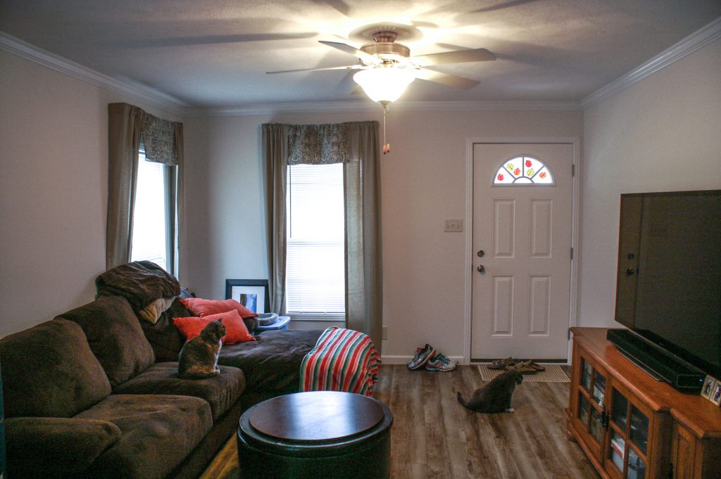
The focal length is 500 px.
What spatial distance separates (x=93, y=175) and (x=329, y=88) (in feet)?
6.04

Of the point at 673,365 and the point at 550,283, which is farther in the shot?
the point at 550,283

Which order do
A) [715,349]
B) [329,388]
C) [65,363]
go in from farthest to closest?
[329,388], [65,363], [715,349]

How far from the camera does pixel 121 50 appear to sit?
2986 millimetres

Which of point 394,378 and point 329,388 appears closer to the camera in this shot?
point 329,388

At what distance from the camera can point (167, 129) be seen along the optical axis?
4266 mm

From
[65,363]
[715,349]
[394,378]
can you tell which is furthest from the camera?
[394,378]

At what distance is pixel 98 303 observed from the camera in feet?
10.2

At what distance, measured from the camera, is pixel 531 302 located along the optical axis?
467 cm

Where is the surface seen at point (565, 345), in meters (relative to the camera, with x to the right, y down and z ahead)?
(1.91, 0.98, 4.68)

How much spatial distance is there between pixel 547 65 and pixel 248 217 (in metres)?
2.91

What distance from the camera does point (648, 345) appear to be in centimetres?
265

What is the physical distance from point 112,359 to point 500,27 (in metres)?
2.83

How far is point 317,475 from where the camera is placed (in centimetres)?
207

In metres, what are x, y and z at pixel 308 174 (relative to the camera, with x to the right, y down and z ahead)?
(-0.48, -0.61, 4.70)

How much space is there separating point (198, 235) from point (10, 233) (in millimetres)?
2125

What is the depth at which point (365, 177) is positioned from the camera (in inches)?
180

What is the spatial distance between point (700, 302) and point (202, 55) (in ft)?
9.80

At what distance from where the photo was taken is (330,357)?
331 cm

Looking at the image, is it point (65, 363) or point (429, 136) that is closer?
point (65, 363)

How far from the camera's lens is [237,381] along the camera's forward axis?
3.17 meters

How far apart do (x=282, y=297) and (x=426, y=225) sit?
4.92 feet

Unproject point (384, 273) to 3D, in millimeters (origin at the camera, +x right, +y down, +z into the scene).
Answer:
(221, 323, 4703)
